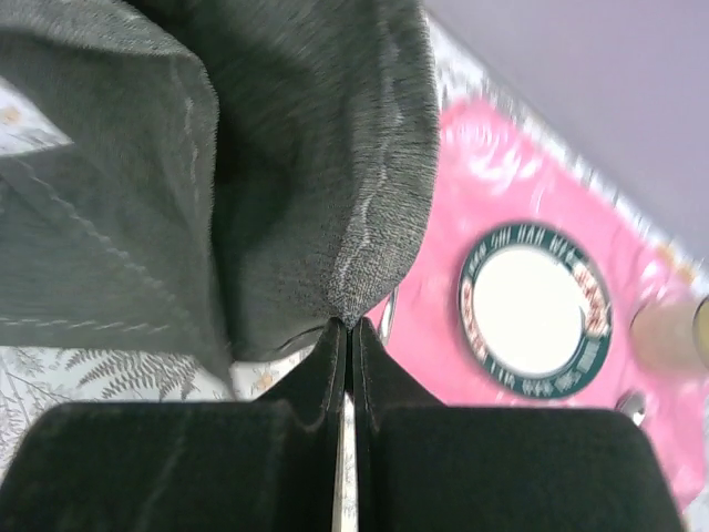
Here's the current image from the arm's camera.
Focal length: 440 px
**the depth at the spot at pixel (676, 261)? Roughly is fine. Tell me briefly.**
The spot at pixel (676, 261) appears at a camera distance of 59 cm.

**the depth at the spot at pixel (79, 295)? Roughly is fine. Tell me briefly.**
The spot at pixel (79, 295) appears at a camera distance of 36 cm.

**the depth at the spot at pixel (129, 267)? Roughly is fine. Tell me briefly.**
The spot at pixel (129, 267) appears at a camera distance of 35 cm.

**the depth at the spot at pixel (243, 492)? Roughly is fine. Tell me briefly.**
The spot at pixel (243, 492) appears at a camera distance of 3 cm.

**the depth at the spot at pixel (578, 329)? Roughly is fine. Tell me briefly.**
The spot at pixel (578, 329) appears at a camera distance of 50 cm.

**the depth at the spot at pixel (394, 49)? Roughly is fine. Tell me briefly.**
The spot at pixel (394, 49) appears at a camera distance of 15 cm.

